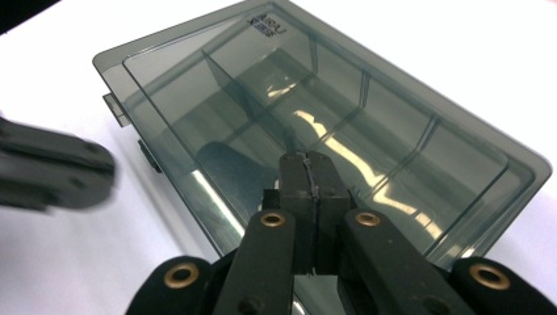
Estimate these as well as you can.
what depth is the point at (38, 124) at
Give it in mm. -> The camera is 252 mm from the point at (38, 124).
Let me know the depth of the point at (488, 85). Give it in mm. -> The camera is 195 mm from the point at (488, 85).
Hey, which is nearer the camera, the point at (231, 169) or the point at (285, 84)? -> The point at (231, 169), I think.
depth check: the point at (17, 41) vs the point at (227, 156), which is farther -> The point at (17, 41) is the farther one.
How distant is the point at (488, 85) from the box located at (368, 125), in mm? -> Close to 87 mm.
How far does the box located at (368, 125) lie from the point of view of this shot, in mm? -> The box located at (368, 125) sits about 196 mm away.
